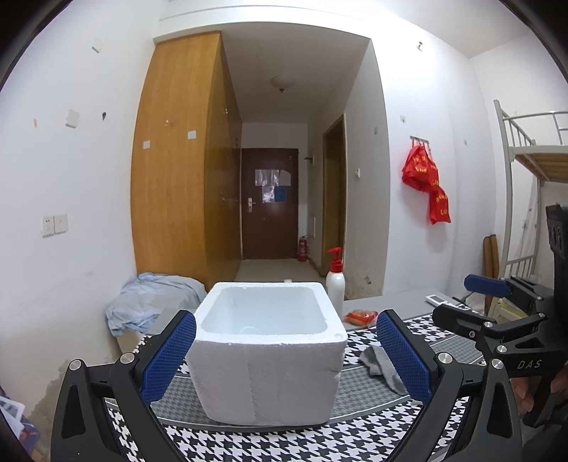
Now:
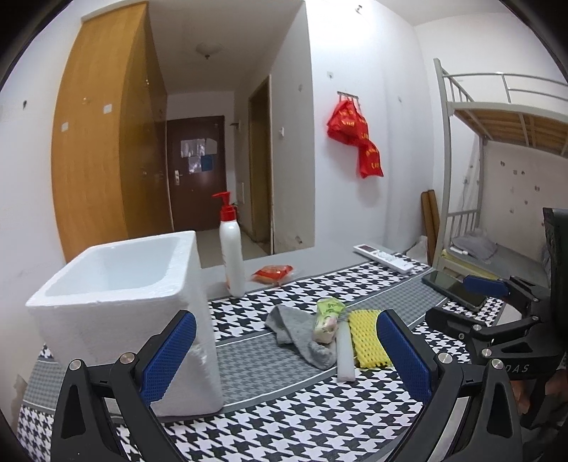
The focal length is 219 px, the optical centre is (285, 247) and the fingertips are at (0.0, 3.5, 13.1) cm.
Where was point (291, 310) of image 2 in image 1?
[381, 349]
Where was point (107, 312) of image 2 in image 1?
[287, 351]
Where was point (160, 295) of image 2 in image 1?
[333, 341]
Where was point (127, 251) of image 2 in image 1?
[261, 294]
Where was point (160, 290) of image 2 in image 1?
[331, 337]
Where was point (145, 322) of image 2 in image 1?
[316, 359]
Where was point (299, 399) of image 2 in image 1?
[384, 416]
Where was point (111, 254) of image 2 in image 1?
[242, 293]
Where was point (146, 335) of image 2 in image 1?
[315, 368]
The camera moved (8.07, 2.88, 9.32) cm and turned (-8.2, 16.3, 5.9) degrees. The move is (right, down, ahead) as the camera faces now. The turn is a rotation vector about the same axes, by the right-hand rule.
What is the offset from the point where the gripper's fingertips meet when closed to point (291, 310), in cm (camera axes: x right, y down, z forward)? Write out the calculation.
Match in image 1: (381, 349)
Lens distortion: too large to triangulate
Depth ≈ 32.5 cm
Right of the camera ≈ 0.9 cm
Down from the camera ≈ 9.6 cm
Offset = (right, down, depth) - fingertips = (0.9, 9.6, 32.5) - (0.0, 3.5, 13.1) = (0.9, 6.1, 19.4) cm
Would the fingertips close on that exact spot? no
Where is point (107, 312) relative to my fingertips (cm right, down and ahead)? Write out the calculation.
Match in image 1: (287, 351)
Lens distortion: too large to triangulate
Depth ≈ 11.2 cm
Right of the camera ≈ -12.7 cm
Down from the camera ≈ 4.6 cm
Offset = (right, down, depth) - fingertips = (-12.7, 4.6, 11.2) - (0.0, 3.5, 13.1) = (-12.7, 1.1, -1.9) cm
Would the fingertips close on that exact spot? no
